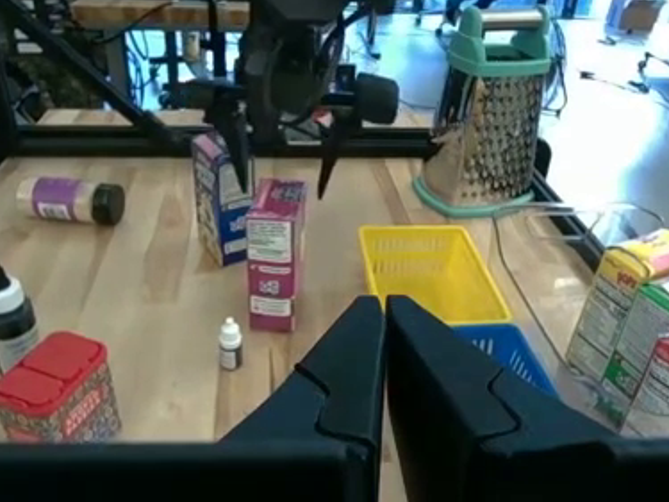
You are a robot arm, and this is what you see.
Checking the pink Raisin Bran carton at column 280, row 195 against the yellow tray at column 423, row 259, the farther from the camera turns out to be the yellow tray.
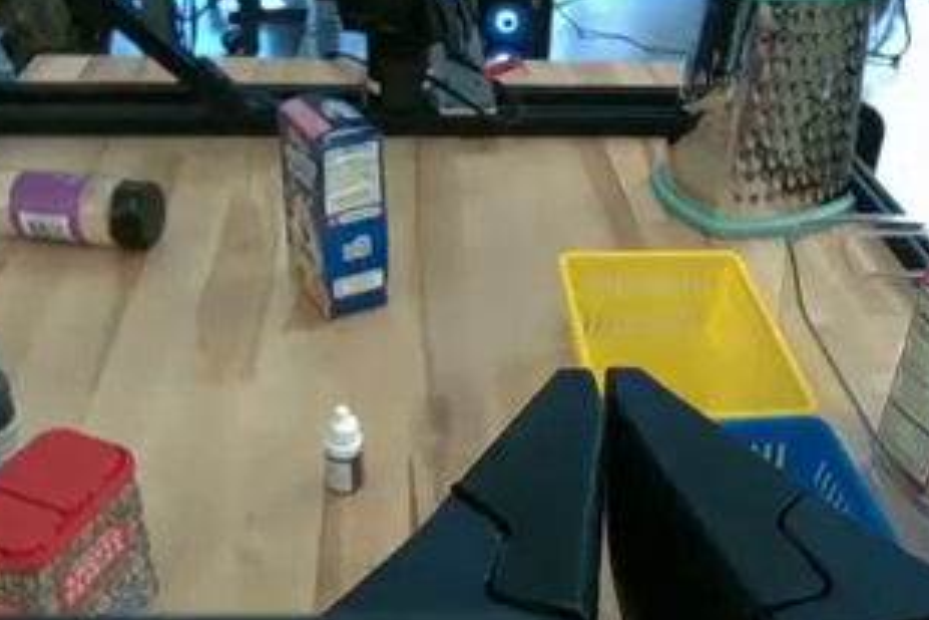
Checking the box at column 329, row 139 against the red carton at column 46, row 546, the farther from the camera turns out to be the box.
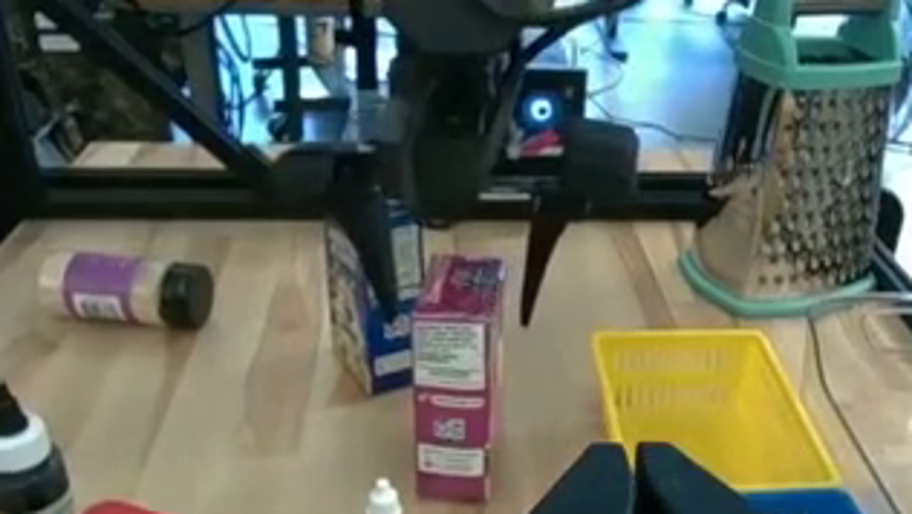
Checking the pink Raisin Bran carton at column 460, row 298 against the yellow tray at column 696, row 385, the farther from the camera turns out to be the yellow tray.
